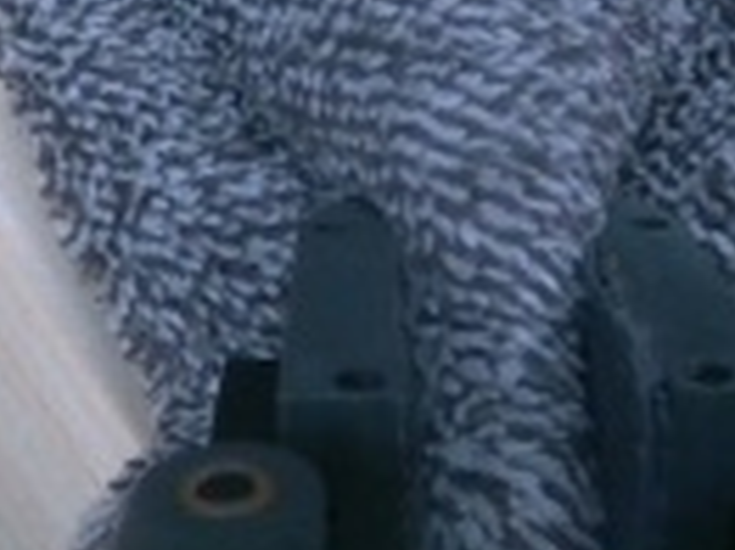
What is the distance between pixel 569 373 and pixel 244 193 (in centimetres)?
3.1

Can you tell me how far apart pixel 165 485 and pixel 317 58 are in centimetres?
4.8

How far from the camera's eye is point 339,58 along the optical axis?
105 mm

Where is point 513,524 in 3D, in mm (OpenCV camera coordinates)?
(10, 18, 88)

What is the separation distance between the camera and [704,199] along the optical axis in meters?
0.101

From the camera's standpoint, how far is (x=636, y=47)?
0.105 m

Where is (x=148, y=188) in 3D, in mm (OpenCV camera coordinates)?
(-19, -7, 104)

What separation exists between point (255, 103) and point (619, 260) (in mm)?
37

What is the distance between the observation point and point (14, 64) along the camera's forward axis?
0.381 feet

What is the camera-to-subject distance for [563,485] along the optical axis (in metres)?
0.089

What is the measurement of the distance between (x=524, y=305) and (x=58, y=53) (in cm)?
5.1

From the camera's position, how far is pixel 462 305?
0.093 meters

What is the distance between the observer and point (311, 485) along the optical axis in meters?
0.070

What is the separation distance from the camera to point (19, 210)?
5.31 inches

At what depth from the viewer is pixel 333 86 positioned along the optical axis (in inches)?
4.10

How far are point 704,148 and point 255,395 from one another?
45 millimetres

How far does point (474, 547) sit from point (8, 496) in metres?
0.057

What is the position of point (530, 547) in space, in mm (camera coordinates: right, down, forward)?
(12, 19, 88)
